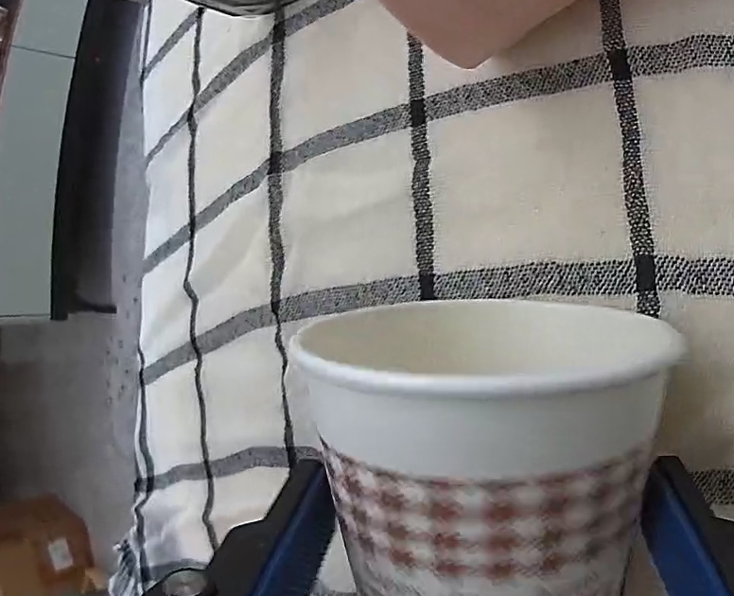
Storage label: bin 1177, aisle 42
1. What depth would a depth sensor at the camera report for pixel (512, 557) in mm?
80 mm
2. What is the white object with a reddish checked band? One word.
Cup
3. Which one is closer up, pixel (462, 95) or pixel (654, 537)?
pixel (654, 537)
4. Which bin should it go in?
It should go in bin 1177.
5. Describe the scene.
A white paper cup with a reddish-brown checked band sits between two dark blue and black gripper fingers. Behind it is a cream cloth with black and grey checked lines, and part of a pinkish object shows at the top. A grey floor and a brown cardboard box are visible at the left.
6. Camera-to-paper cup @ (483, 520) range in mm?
79 mm
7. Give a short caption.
Gripper around a paper cup
